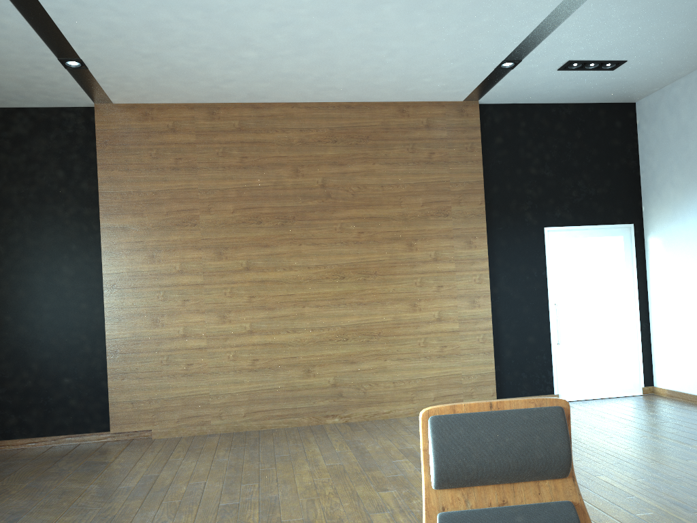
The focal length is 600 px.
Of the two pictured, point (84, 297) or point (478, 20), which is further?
point (84, 297)

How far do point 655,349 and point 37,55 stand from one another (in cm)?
752

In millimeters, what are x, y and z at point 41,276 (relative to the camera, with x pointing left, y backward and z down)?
(3364, -6601, -137)

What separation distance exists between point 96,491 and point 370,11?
4412 mm

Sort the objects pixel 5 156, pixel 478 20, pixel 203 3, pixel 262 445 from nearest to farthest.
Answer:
pixel 203 3
pixel 478 20
pixel 262 445
pixel 5 156

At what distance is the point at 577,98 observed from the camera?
740 cm

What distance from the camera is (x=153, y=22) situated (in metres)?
4.85

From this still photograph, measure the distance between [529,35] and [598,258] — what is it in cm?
322

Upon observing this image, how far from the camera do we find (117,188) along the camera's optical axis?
6.65 m

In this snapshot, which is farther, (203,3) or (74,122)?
(74,122)

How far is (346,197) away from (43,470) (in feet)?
13.7

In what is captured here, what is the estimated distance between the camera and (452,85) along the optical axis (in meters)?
6.69

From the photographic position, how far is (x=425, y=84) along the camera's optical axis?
6.60 meters

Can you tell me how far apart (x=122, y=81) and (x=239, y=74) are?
1.18 m

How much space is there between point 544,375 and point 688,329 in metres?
1.69

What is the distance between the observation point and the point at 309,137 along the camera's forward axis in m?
6.97

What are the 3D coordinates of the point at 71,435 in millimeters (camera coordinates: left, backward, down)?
(3024, -6575, 1592)

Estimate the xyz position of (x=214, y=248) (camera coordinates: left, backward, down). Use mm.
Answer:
(1512, -6783, -463)

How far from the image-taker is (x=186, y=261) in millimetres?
6733

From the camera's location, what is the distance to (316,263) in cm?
694

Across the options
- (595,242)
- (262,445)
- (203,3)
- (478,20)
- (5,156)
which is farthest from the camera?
(595,242)

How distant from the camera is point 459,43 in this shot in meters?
5.57

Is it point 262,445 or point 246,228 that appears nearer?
point 262,445
